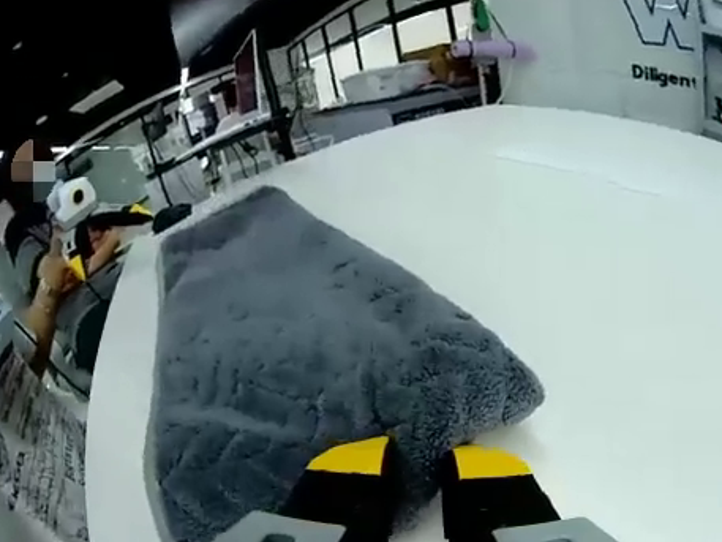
Q1. Check if the point at x=549, y=465 is closer to camera than the point at x=373, y=323.
A1. Yes

Q2. Could you check which is nearer to the camera, the point at x=335, y=392 or the point at x=670, y=217?
A2. The point at x=335, y=392

Q3. How far from the camera would you say the point at x=278, y=214 is? A rough figure will do.
A3. About 31 centimeters

Q4. Find the distance between the point at x=504, y=217 and the camera. A rough figure will do.
A4. About 29 centimeters

Q5. Depth to the point at x=542, y=318, please. A rough figure will do.
A5. About 17 centimeters

Q6. What's the distance between the point at x=504, y=217 and the point at x=670, y=217? A rough figure will do.
A6. About 18 centimeters

